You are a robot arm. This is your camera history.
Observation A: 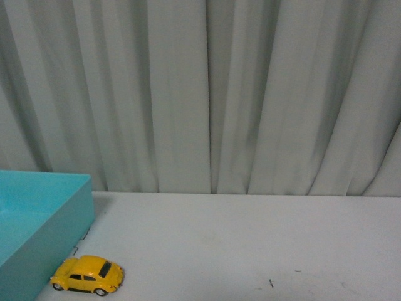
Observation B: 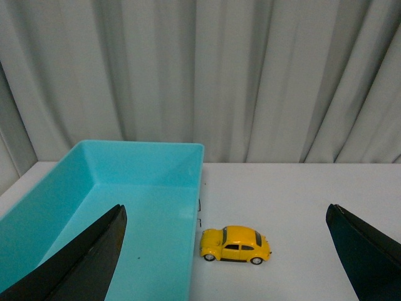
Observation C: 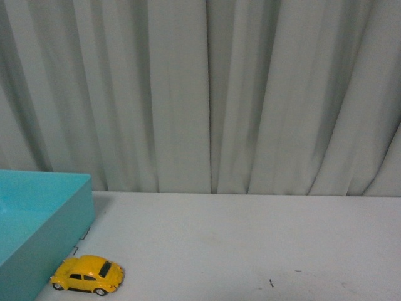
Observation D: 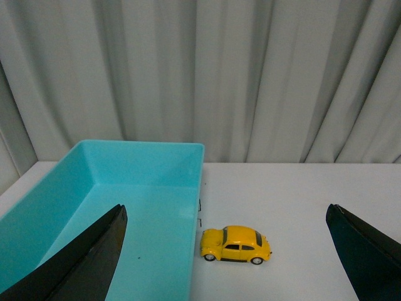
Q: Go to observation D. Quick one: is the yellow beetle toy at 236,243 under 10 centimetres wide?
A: yes
